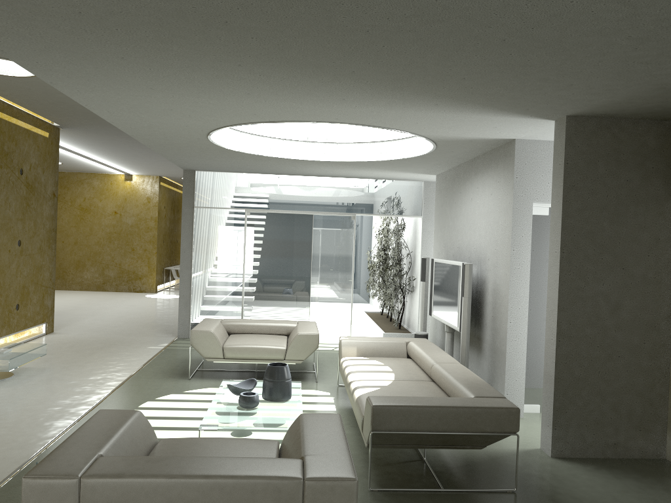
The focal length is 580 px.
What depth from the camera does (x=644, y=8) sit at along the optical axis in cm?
251

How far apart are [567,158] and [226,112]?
9.18 feet

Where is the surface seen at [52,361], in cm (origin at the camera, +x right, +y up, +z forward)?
(-356, -138, 732)

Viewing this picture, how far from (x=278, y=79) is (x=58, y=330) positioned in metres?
7.53

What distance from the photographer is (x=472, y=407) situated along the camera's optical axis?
12.8 feet

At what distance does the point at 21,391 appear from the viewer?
588 centimetres

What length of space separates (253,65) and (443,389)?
297cm

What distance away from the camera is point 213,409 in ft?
16.0

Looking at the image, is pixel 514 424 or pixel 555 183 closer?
pixel 514 424

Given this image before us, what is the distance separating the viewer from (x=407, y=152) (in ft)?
23.1

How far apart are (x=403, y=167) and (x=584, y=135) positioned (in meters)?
3.58

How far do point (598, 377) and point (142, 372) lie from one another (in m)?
4.95

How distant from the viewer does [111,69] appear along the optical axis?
12.3 feet

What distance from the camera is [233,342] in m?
6.80

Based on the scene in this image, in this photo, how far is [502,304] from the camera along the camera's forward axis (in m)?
5.77

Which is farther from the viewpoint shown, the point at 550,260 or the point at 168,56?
the point at 550,260

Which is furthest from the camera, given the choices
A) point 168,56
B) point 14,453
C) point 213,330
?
point 213,330

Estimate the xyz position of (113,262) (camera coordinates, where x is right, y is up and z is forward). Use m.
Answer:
(-6.19, -0.32, 16.21)

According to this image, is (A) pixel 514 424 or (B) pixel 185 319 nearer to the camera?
(A) pixel 514 424

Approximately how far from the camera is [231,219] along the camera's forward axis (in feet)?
30.7

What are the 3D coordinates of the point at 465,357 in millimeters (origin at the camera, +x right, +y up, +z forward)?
(1329, -1088, 5937)

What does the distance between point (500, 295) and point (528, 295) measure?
0.30 m

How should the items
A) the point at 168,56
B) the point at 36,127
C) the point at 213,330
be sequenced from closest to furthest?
the point at 168,56
the point at 213,330
the point at 36,127
